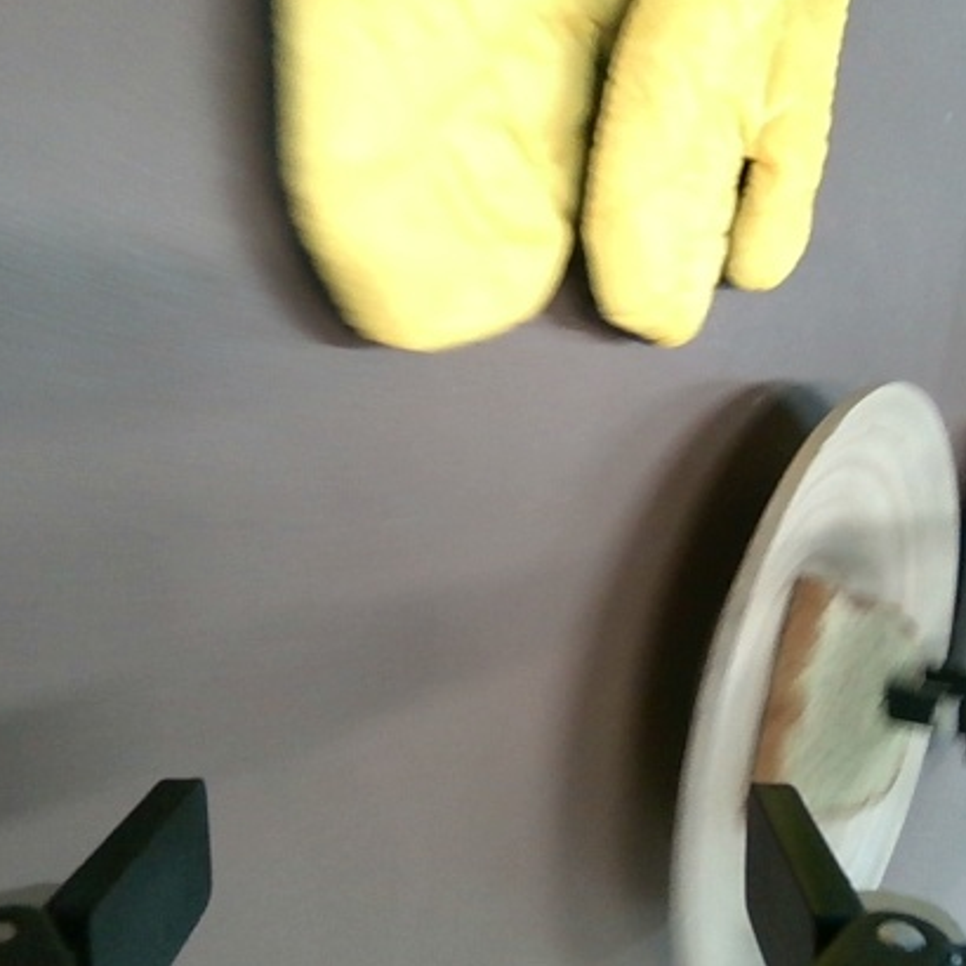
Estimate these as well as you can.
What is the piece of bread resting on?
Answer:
On a plate
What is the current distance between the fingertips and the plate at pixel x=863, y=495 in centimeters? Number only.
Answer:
29.9
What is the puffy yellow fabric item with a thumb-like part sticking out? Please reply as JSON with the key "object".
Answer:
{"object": "oven mitt"}
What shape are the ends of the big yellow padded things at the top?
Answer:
Rounded
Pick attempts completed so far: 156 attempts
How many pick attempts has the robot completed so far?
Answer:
The robot has completed 156 pick attempts so far.
